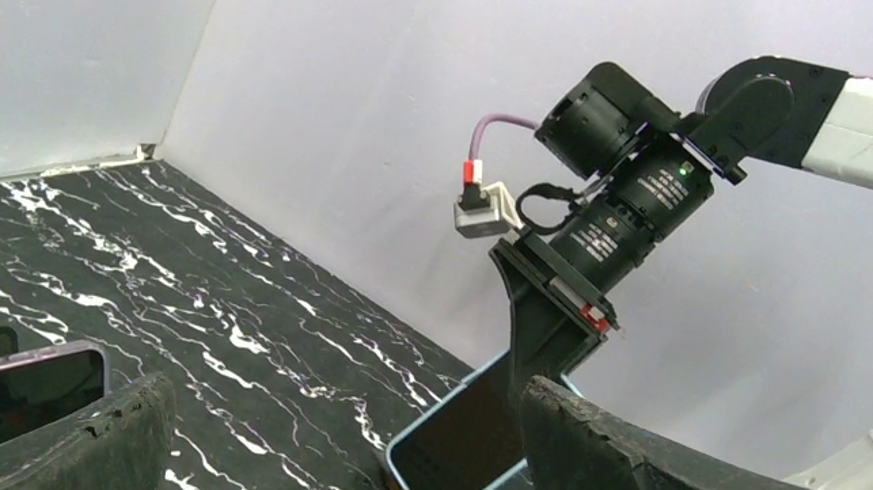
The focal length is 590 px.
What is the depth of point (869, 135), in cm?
34.9
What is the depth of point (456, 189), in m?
0.715
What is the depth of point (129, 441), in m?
0.118
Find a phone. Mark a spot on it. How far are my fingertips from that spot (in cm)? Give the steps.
Where the fingertips would meet: pixel (346, 385), depth ≈ 14.9 cm
Phone: pixel (456, 455), depth ≈ 44.0 cm
Ahead = object depth - fingertip depth = 44.0 - 14.9 = 29.1 cm
Right of the fingertips ≈ 7.8 cm
Down from the fingertips ≈ 8.7 cm
Distance = sqrt(ahead^2 + right^2 + down^2) = sqrt(29.1^2 + 7.8^2 + 8.7^2) = 31.4 cm
